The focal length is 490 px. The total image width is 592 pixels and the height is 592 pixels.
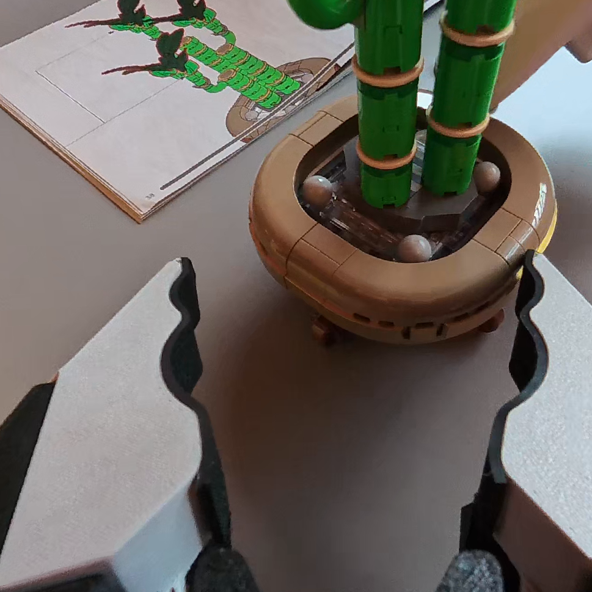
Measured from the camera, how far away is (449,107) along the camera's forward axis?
12.4cm

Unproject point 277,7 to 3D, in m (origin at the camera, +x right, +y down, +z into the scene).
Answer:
(-0.008, -0.179, 0.309)

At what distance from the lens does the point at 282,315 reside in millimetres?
199

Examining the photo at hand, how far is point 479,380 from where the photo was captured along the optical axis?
0.565 feet

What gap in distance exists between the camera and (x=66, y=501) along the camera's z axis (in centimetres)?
7.3

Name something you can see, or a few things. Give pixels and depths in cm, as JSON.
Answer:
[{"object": "tan round pot", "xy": [402, 281], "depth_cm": 13.7}, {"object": "open instruction booklet", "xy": [129, 104], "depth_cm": 28.2}]

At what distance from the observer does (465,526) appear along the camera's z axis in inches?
5.78

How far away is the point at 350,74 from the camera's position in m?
0.28

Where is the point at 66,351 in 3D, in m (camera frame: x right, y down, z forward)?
(-0.086, 0.021, 0.204)

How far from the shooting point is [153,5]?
332mm

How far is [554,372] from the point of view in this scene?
0.08 m
